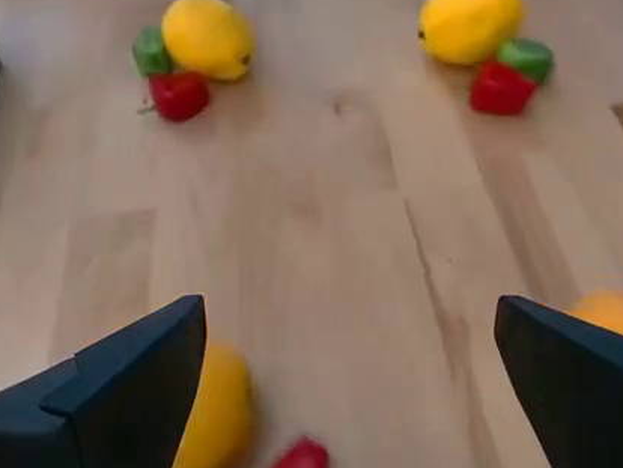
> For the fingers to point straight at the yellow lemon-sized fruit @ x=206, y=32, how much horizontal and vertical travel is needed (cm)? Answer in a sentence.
For a straight-on approach to the yellow lemon-sized fruit @ x=206, y=32, shift the end effector 7.6 centimeters to the left and 7.5 centimeters up.
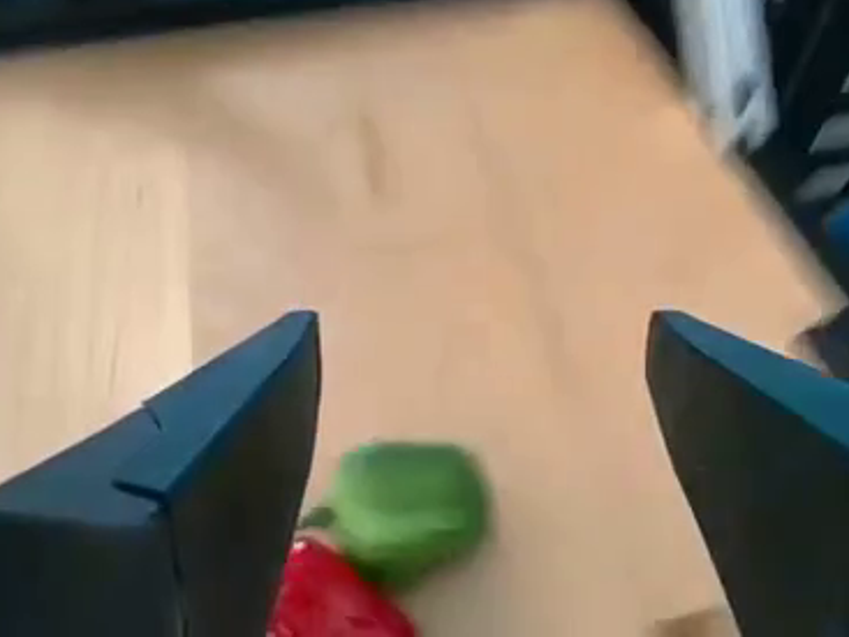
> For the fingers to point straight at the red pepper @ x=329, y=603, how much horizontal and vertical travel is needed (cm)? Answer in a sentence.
For a straight-on approach to the red pepper @ x=329, y=603, shift the end effector 2.8 centimeters to the left and 6.2 centimeters down.
